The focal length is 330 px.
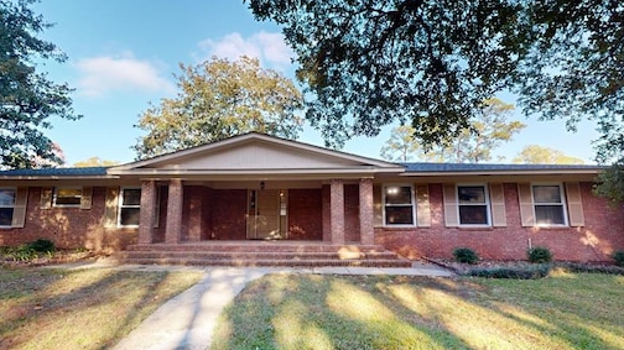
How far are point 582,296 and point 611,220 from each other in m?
6.59

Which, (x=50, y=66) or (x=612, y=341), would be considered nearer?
(x=612, y=341)

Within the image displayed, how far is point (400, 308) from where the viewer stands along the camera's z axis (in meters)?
4.79

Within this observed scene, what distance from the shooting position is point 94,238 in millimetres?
10954

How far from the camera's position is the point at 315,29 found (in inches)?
236

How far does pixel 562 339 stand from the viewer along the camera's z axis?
12.2ft

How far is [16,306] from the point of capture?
4550 mm

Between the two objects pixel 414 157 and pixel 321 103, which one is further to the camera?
pixel 414 157

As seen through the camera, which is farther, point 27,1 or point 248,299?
point 27,1

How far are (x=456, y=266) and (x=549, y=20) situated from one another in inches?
228

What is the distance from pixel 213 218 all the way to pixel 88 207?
424 cm

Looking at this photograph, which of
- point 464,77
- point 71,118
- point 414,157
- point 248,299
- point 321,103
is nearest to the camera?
point 248,299

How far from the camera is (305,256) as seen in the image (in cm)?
858

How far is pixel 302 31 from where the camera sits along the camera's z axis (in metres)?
6.04

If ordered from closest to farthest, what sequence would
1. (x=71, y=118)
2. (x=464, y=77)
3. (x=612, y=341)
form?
(x=612, y=341) < (x=464, y=77) < (x=71, y=118)

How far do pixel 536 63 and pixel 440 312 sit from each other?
15.5 ft

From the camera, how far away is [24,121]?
14633 mm

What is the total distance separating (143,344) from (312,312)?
2.09 metres

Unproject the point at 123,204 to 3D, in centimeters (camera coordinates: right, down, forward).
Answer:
(-659, 104, 1113)

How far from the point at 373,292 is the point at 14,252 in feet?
34.3

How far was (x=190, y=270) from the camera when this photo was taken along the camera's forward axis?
24.3ft

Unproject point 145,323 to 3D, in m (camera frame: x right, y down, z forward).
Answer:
(-2.08, 1.85, 3.97)

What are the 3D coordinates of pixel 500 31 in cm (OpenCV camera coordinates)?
(302, -230, 540)
